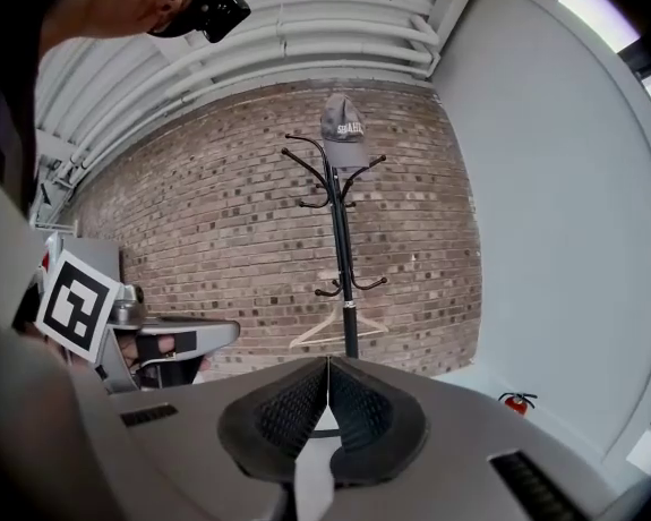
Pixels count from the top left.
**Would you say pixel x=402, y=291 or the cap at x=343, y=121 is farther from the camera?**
Pixel x=402, y=291, I'd say.

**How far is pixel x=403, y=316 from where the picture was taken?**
About 90.6 cm from the camera.

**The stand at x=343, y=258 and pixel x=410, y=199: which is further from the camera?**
Pixel x=410, y=199 is further away.

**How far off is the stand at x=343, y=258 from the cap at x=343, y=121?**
43.7 cm

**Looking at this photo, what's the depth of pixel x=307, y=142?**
I'd say 94.7 cm.

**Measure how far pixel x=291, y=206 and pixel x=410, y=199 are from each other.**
It's about 69.4 cm.

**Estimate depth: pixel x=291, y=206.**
Looks like 93.2 cm.

